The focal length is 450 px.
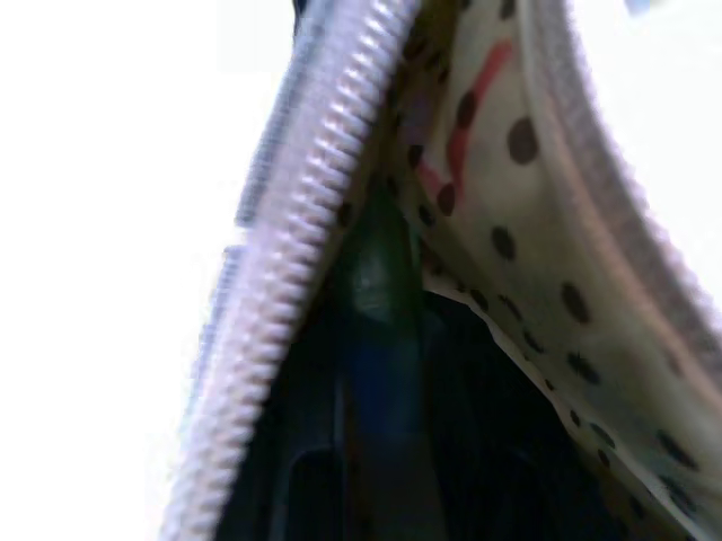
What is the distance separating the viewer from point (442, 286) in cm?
7.5

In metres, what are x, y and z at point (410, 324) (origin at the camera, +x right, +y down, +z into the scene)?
(0.009, 0.009, 0.072)

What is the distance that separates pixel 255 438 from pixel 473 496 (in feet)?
0.10

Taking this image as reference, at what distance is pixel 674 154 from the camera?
0.179 ft

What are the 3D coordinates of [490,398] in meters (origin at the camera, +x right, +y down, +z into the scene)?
(0.019, 0.018, 0.061)

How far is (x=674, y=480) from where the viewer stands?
58mm

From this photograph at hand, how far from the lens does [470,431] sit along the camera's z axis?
59mm

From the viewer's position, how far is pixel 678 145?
55 mm

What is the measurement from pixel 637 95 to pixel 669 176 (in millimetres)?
11

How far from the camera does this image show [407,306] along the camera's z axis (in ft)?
0.24

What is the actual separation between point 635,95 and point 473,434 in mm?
48

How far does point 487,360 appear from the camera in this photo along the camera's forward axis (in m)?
0.07

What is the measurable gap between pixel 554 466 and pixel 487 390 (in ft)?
0.04

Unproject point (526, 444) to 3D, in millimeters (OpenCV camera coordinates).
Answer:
(22, 23, 57)

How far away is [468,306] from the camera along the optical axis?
2.93 inches

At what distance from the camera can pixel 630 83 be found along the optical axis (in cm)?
5.5
